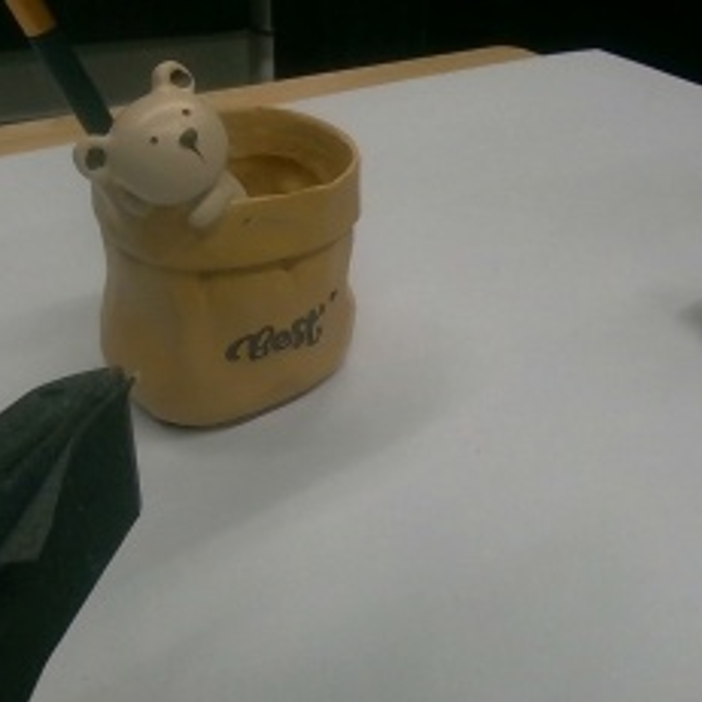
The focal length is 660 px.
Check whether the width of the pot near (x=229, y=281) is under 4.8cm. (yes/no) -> No
